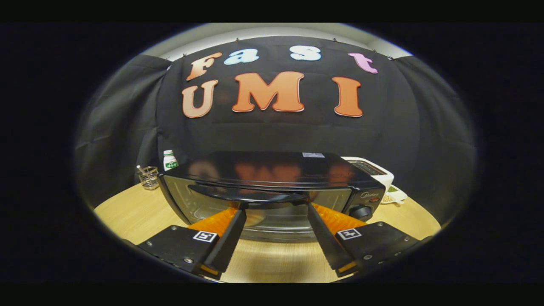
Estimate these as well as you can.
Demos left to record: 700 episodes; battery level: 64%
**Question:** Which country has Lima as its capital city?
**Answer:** Peru

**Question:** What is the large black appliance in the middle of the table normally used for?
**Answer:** It is normally used for heating, toasting or baking food.

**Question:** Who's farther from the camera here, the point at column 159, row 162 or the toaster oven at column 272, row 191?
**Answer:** The point at column 159, row 162.

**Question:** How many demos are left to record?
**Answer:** There are 700 episodes left to record.

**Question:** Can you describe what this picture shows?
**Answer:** A fisheye view shows a two-fingered gripper in front of a black toaster oven on a wooden table, with colourful letters on a dark cloth backdrop behind it.

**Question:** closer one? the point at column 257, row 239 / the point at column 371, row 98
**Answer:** The point at column 257, row 239.

